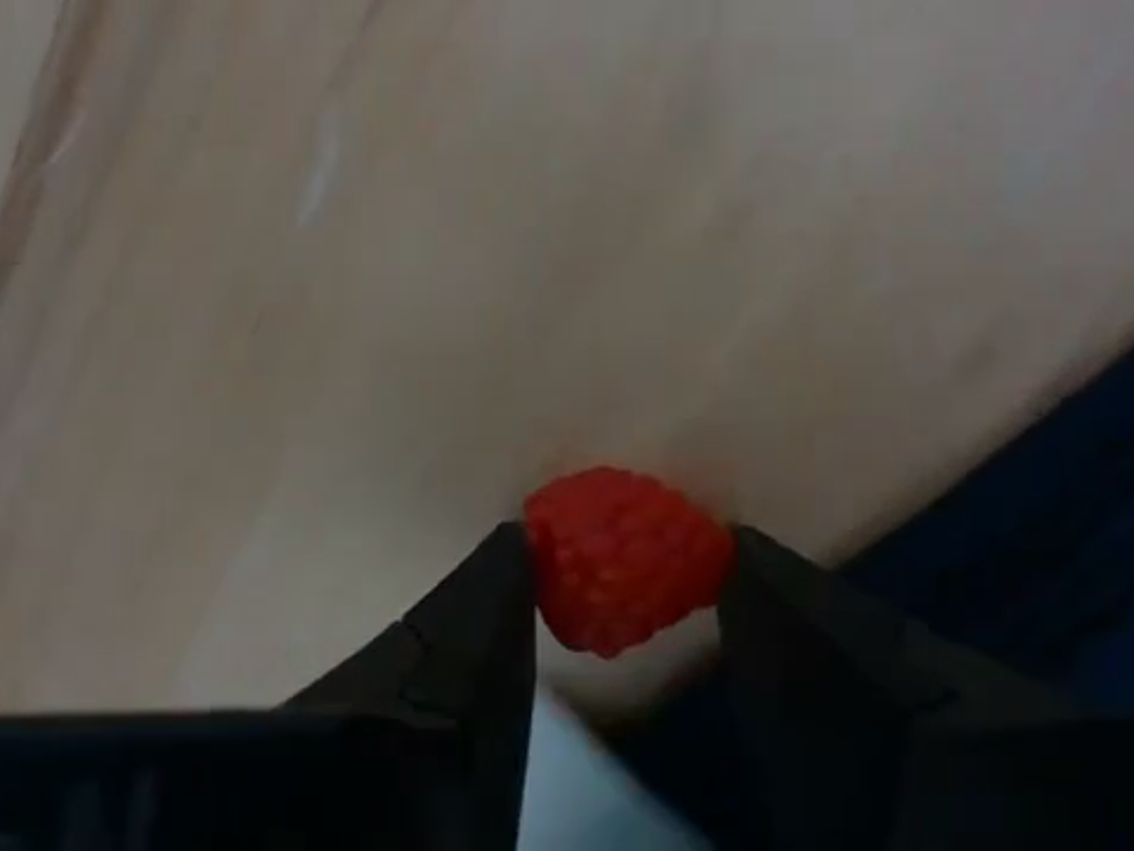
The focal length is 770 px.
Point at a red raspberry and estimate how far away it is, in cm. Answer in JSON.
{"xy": [631, 547], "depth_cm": 9.7}
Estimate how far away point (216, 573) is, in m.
0.12
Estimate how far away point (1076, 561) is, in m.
0.10
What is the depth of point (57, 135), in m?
0.10
